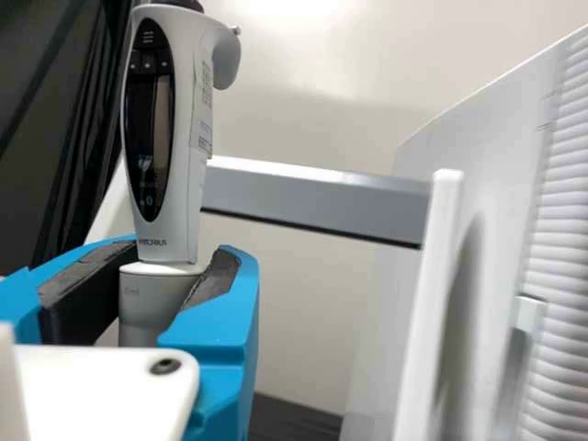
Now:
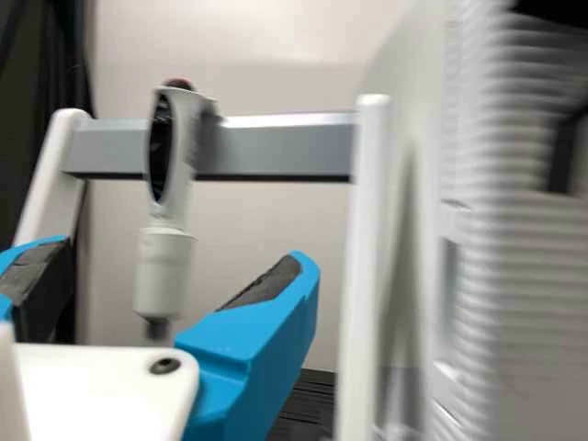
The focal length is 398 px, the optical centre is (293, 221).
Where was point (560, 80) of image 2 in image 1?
out of view
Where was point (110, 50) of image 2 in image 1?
hidden
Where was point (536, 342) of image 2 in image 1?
out of view
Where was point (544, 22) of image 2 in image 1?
out of view
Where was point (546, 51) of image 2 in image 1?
out of view
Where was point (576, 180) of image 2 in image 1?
out of view
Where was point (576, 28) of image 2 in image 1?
out of view
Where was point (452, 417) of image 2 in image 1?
out of view
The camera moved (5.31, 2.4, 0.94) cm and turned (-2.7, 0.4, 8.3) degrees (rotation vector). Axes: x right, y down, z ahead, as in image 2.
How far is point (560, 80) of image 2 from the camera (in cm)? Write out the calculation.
Same point in image 1: out of view, so can't triangulate
Estimated depth ≈ 18.9 cm
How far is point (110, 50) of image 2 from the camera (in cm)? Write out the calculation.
Same point in image 1: hidden, so can't triangulate
Estimated depth ≈ 104.4 cm
